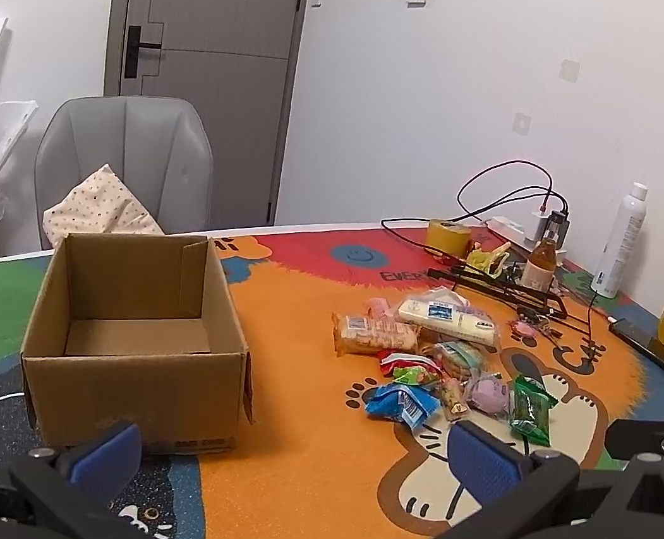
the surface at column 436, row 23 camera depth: 133.4 centimetres.
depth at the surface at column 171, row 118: 117.5 centimetres.
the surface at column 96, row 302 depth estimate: 45.7 centimetres.
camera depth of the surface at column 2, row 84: 149.9 centimetres.
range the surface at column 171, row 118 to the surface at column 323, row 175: 91.1 centimetres.
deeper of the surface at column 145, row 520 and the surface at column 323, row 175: The surface at column 323, row 175.
